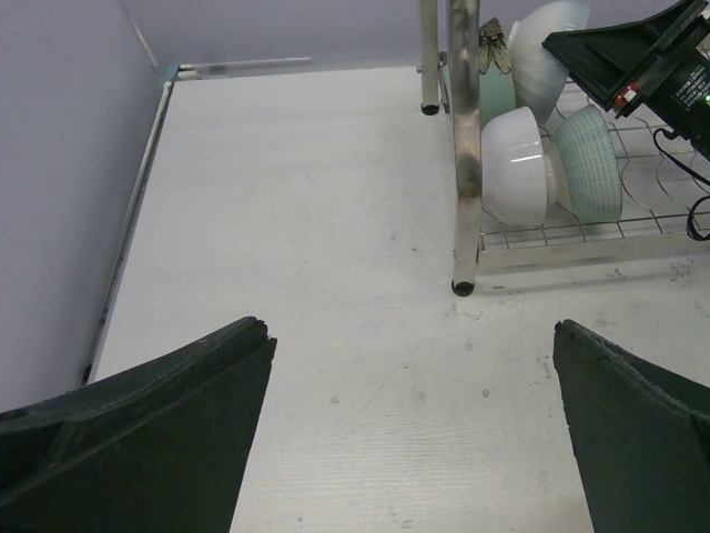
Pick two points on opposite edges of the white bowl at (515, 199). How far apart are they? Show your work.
True size ≈ 9.9 cm
Opposite edges: (512, 111), (515, 225)
Apparent size = √((515 − 512)² + (225 − 111)²) = 114 px
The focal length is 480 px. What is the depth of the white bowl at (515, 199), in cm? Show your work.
Distance = focal length × true size / apparent size = 480 × 9.9 / 114 = 41.7 cm
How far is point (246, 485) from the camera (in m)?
0.399
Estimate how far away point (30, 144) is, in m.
0.442
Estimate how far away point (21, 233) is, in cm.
42.6
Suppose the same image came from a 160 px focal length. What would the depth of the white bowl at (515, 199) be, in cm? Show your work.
Distance = focal length × true size / apparent size = 160 × 9.9 / 114 = 13.9 cm
